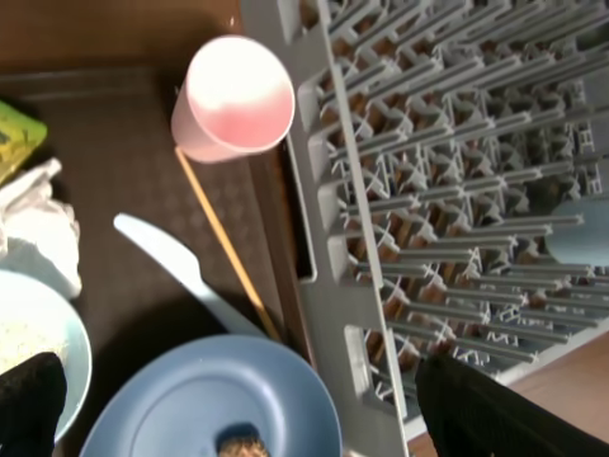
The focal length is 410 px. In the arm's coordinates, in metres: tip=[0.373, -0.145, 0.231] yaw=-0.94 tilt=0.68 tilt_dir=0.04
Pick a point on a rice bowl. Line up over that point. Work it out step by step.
Rice bowl: pixel (27, 305)
Going straight down, the gripper lands at: (113, 300)
Gap right in the picture: about -0.055 m
Gap up in the picture: about -0.001 m
Picture right, in the arm's axes = (cos(yaw), sin(yaw)) = (cos(-0.94), sin(-0.94)) = (0.590, -0.808)
Picture up, in the arm's axes = (-sin(yaw), cos(yaw)) = (0.808, 0.590)
Move = gap right * picture right + gap up * picture up = -0.055 * (0.590, -0.808) + (-0.001) * (0.808, 0.590) = (-0.033, 0.044) m
Goal = tip + move = (0.373, -0.145) + (-0.033, 0.044) = (0.340, -0.101) m
Distance to move = sqrt((-0.033)^2 + 0.044^2) = 0.055 m
Lined up before the move (within 0.02 m)? 0.055 >= 0.02, so no
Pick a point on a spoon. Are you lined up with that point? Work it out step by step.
Spoon: pixel (179, 268)
Going straight down, the gripper lands at: (113, 300)
Gap right in the picture: about 0.048 m
Gap up in the picture: about 0.024 m
Picture right, in the arm's axes = (cos(yaw), sin(yaw)) = (cos(-0.94), sin(-0.94)) = (0.590, -0.808)
Picture up, in the arm's axes = (-sin(yaw), cos(yaw)) = (0.808, 0.590)
Move = gap right * picture right + gap up * picture up = 0.048 * (0.590, -0.808) + 0.024 * (0.808, 0.590) = (0.048, -0.025) m
Goal = tip + move = (0.373, -0.145) + (0.048, -0.025) = (0.421, -0.170) m
Distance to move = sqrt(0.048^2 + (-0.025)^2) = 0.054 m
Lined up (within 0.02 m)? 0.054 >= 0.02, so no
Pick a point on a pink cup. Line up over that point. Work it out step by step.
Pink cup: pixel (235, 97)
Going straight down, the gripper lands at: (113, 300)
Gap right in the picture: about 0.075 m
Gap up in the picture: about 0.150 m
Picture right, in the arm's axes = (cos(yaw), sin(yaw)) = (cos(-0.94), sin(-0.94)) = (0.590, -0.808)
Picture up, in the arm's axes = (-sin(yaw), cos(yaw)) = (0.808, 0.590)
Move = gap right * picture right + gap up * picture up = 0.075 * (0.590, -0.808) + 0.150 * (0.808, 0.590) = (0.165, 0.028) m
Goal = tip + move = (0.373, -0.145) + (0.165, 0.028) = (0.538, -0.117) m
Distance to move = sqrt(0.165^2 + 0.028^2) = 0.167 m
Lined up before the move (within 0.02 m)? 0.167 >= 0.02, so no
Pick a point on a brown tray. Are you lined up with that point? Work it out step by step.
Brown tray: pixel (116, 152)
Going straight down, the gripper lands at: (113, 300)
Gap right in the picture: about -0.003 m
Gap up in the picture: about 0.110 m
Picture right, in the arm's axes = (cos(yaw), sin(yaw)) = (cos(-0.94), sin(-0.94)) = (0.590, -0.808)
Picture up, in the arm's axes = (-sin(yaw), cos(yaw)) = (0.808, 0.590)
Move = gap right * picture right + gap up * picture up = -0.003 * (0.590, -0.808) + 0.110 * (0.808, 0.590) = (0.087, 0.067) m
Goal = tip + move = (0.373, -0.145) + (0.087, 0.067) = (0.460, -0.078) m
Distance to move = sqrt(0.087^2 + 0.067^2) = 0.110 m
Lined up (within 0.02 m)? 0.110 >= 0.02, so no
